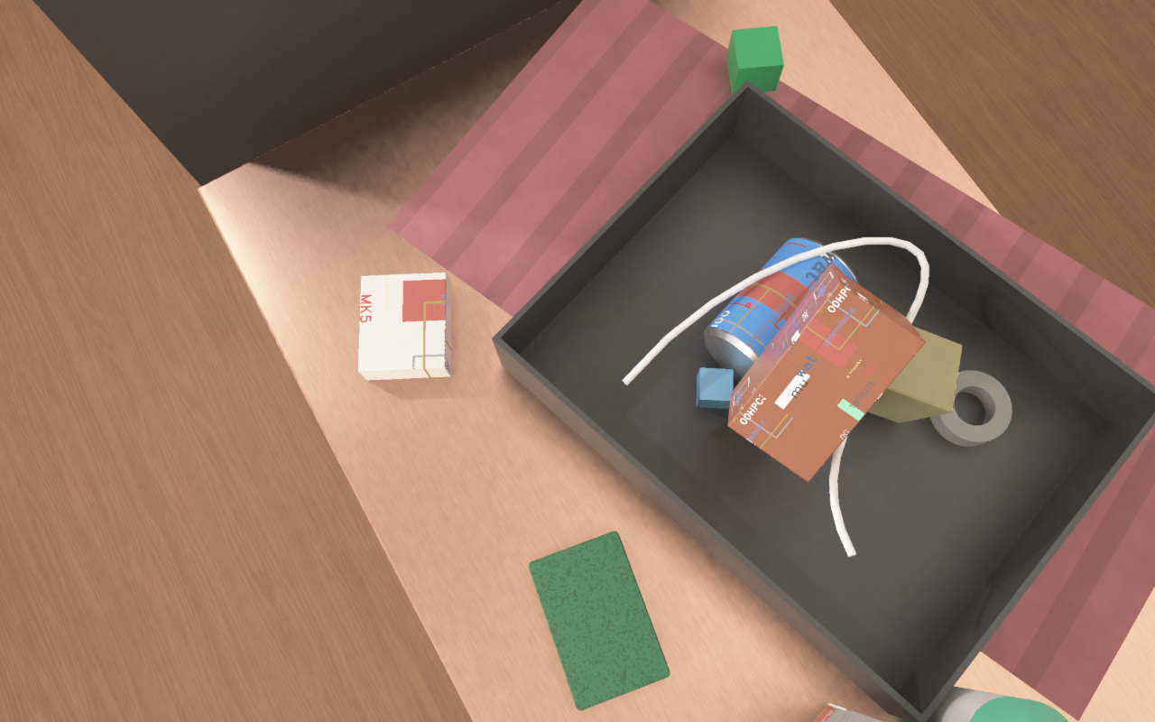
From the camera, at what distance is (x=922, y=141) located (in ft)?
2.629

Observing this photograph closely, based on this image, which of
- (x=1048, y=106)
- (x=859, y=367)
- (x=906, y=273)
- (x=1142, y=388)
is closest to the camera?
(x=859, y=367)

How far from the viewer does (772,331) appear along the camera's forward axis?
2.211ft

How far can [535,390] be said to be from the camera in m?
0.718

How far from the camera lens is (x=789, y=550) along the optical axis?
2.299 feet

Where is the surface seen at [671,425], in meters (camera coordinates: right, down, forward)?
(0.076, 0.052, 0.731)

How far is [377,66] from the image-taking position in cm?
89.5

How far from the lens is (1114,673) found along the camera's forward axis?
2.211 feet

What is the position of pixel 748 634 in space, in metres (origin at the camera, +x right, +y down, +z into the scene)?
(0.131, 0.209, 0.687)

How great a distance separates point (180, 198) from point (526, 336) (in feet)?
3.435

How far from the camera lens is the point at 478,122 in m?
0.816

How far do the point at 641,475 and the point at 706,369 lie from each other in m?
0.112

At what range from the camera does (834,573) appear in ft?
2.281

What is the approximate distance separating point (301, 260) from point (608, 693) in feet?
1.443

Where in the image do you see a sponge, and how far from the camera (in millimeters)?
[598, 620], 660 millimeters

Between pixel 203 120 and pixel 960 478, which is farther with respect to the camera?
pixel 203 120

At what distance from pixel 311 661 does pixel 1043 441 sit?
103.2 centimetres

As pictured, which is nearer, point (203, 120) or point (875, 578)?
point (875, 578)
